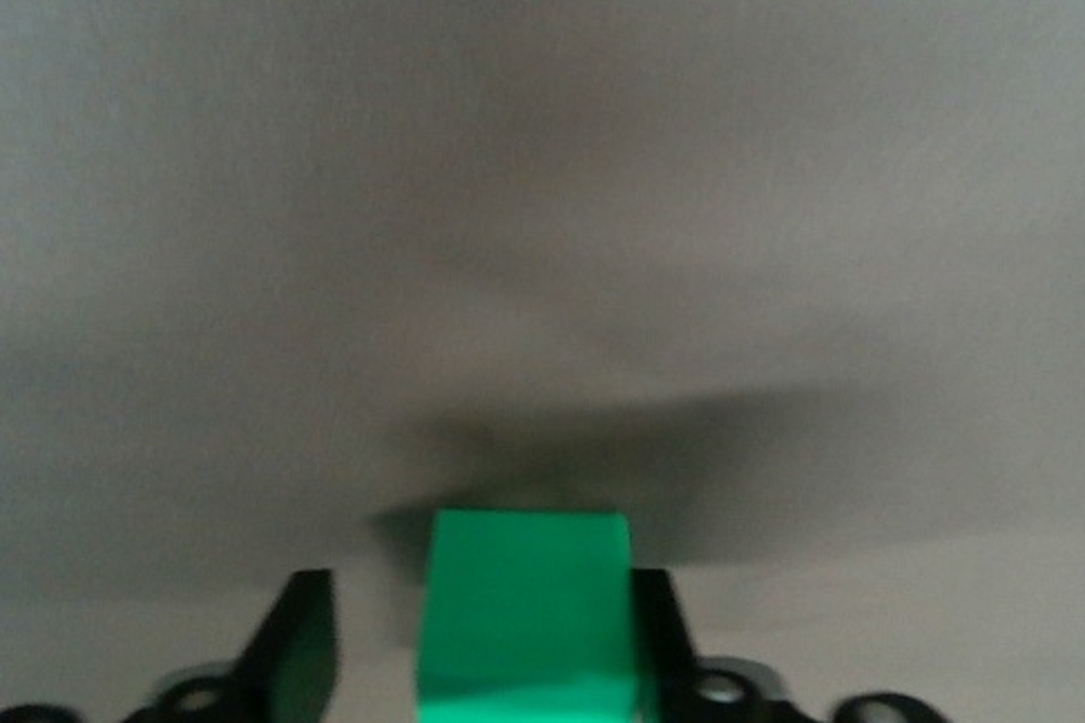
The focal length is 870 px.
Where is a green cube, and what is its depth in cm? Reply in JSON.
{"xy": [527, 681], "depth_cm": 13.4}
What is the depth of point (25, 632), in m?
0.189
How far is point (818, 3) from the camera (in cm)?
11.7
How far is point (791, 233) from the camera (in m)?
0.135
